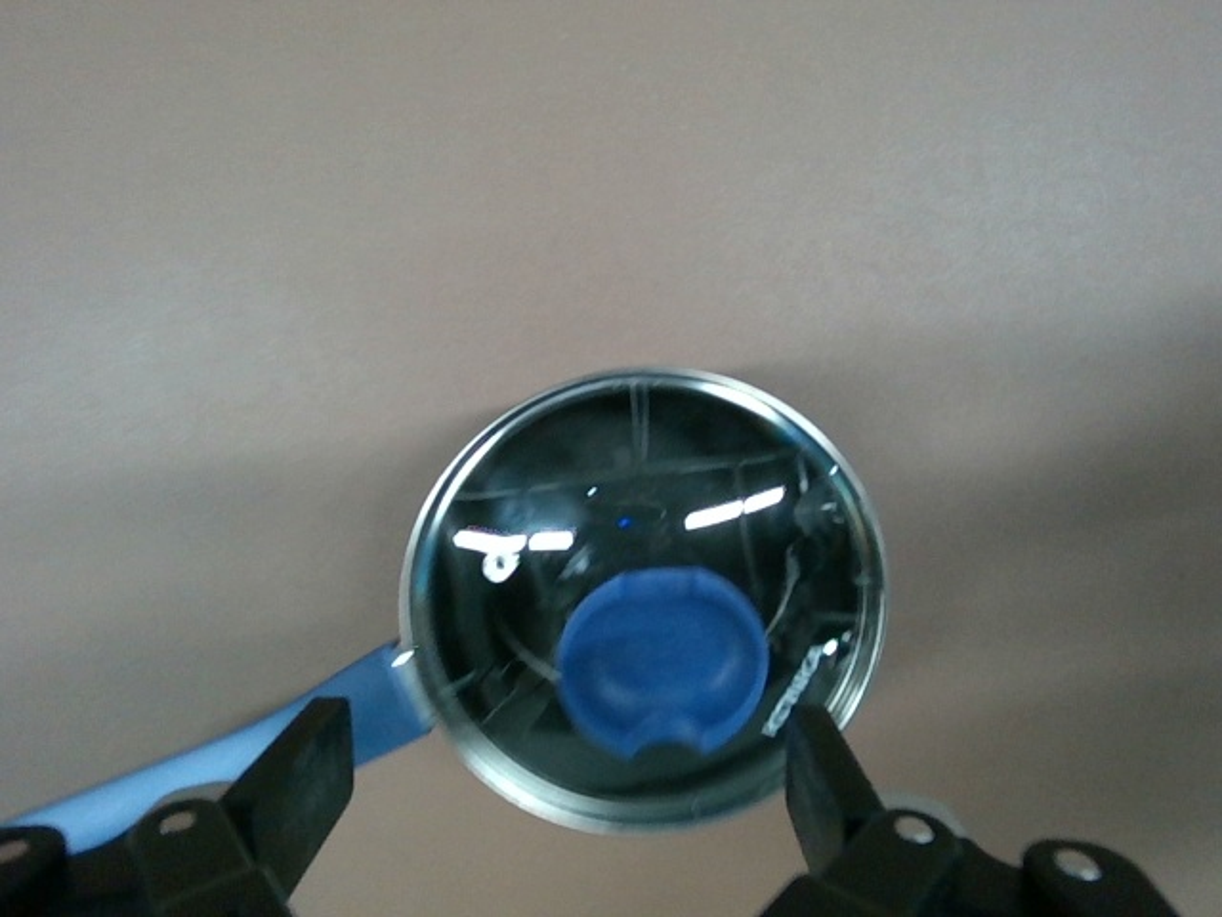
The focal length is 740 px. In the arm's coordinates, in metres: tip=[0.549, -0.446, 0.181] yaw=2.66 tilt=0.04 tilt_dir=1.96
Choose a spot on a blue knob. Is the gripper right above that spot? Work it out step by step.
Blue knob: pixel (667, 660)
Spot straight below the gripper: (576, 666)
Error right in the picture ~ 0.027 m
Error up in the picture ~ 0.000 m
Picture right, in the arm's axes = (cos(yaw), sin(yaw)) = (cos(2.66), sin(2.66)) = (-0.886, 0.463)
Picture up, in the arm's axes = (-sin(yaw), cos(yaw)) = (-0.463, -0.886)
Move = error right * picture right + error up * picture up = 0.027 * (-0.886, 0.463) + 0.000 * (-0.463, -0.886) = (-0.024, 0.013) m
New position = tip + move = (0.549, -0.446) + (-0.024, 0.013) = (0.525, -0.433) m
Distance to move = sqrt((-0.024)**2 + 0.013**2) = 0.027 m
Lined up (within 0.02 m)? 0.027 >= 0.02, so no
